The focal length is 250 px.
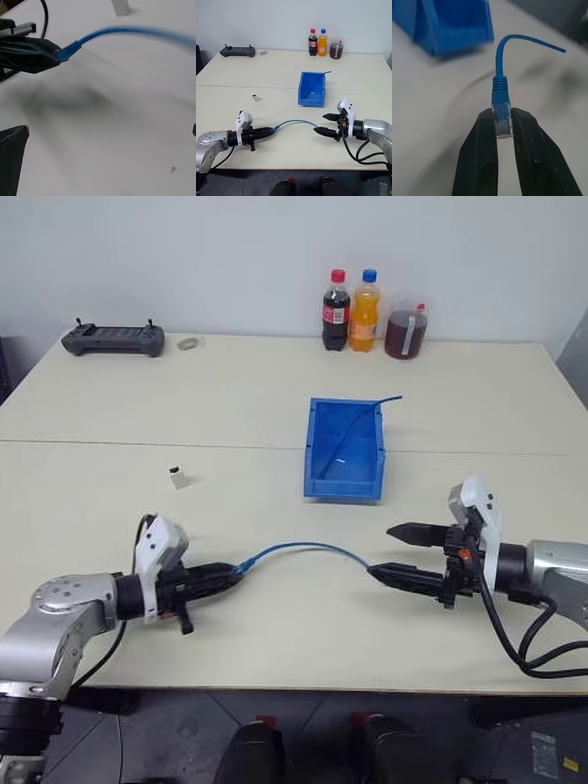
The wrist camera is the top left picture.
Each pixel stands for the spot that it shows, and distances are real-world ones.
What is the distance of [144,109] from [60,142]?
0.10 metres

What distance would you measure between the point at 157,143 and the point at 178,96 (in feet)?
0.19

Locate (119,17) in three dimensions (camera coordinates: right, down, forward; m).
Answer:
(0.035, -0.131, 0.409)

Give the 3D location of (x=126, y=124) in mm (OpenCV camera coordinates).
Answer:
(29, 27, 254)

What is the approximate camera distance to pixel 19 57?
236mm

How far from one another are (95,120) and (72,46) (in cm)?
8.5

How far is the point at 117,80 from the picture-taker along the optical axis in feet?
1.01

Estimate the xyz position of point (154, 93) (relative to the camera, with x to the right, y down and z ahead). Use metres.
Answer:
(0.060, -0.004, 0.270)

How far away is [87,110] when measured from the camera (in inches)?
11.35

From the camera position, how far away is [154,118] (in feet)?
0.81

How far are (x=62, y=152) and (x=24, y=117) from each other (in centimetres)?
9.5

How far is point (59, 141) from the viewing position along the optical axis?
27.2 cm

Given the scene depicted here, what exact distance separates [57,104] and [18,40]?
0.318ft

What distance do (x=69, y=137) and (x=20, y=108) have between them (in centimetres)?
10.9

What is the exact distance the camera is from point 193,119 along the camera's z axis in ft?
0.74

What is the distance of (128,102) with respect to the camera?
274 mm

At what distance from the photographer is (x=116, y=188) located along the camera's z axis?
0.21 m

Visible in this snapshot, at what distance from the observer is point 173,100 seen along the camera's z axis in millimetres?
253
